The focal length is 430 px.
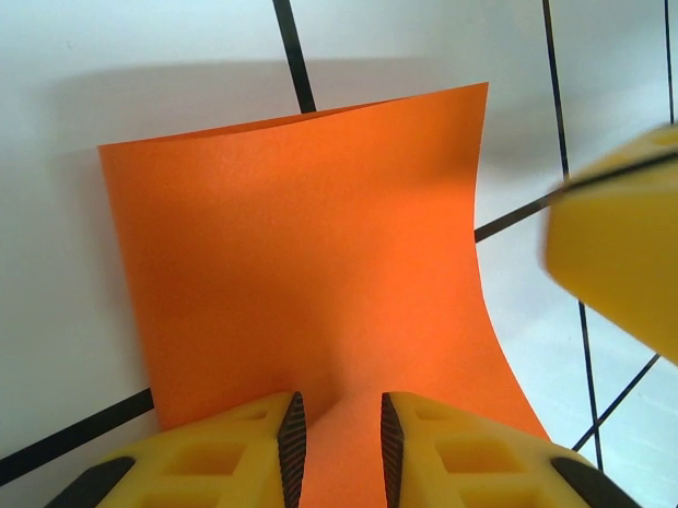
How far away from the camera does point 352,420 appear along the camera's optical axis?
0.332 feet

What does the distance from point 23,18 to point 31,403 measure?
0.06 metres

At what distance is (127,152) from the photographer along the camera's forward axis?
7.0 centimetres

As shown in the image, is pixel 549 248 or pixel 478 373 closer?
pixel 549 248

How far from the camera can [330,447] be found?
0.322ft

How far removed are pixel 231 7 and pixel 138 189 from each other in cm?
4.0

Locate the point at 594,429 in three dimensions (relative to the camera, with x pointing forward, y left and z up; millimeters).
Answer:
(178, -105, -73)

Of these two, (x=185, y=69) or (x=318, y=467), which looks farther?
(x=318, y=467)

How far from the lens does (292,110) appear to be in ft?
0.29

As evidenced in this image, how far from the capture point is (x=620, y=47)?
17.1 centimetres

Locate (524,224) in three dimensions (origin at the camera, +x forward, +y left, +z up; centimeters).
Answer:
(14.0, -6.0, 1.0)

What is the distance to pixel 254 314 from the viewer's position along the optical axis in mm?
84

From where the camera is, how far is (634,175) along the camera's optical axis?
0.233 ft

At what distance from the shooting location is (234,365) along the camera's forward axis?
8.2cm

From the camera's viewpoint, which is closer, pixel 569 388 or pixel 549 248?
pixel 549 248

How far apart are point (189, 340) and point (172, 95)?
0.144ft
